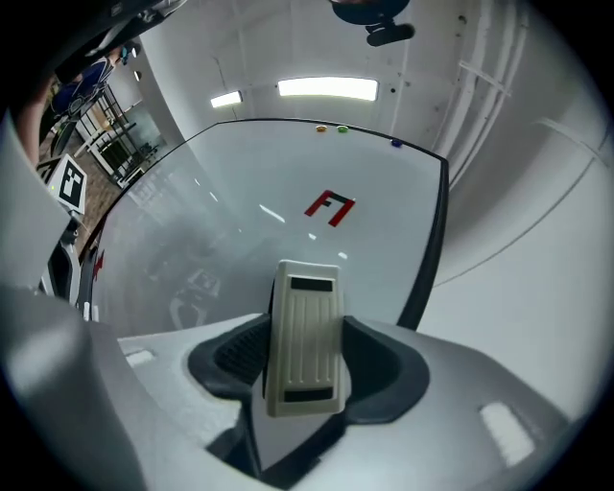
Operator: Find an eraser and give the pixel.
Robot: x=304, y=337
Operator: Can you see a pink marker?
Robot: nope
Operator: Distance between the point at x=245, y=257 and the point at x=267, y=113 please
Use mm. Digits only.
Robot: 3656
